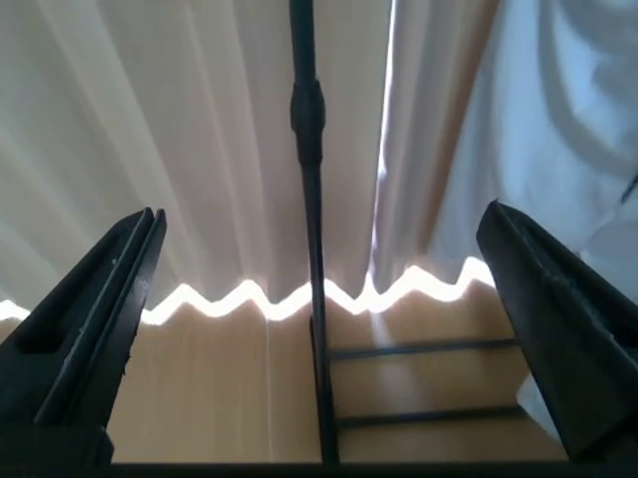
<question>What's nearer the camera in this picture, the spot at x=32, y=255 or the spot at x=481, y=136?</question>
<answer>The nearer one is the spot at x=481, y=136.</answer>
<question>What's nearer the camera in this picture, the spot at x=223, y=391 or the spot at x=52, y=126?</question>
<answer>The nearer one is the spot at x=52, y=126.</answer>
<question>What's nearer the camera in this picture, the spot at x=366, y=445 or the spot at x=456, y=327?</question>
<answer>The nearer one is the spot at x=366, y=445.</answer>
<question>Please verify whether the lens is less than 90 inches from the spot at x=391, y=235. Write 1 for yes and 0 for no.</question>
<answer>1</answer>
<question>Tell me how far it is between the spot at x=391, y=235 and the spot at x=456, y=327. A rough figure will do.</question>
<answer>I get 13 inches.</answer>
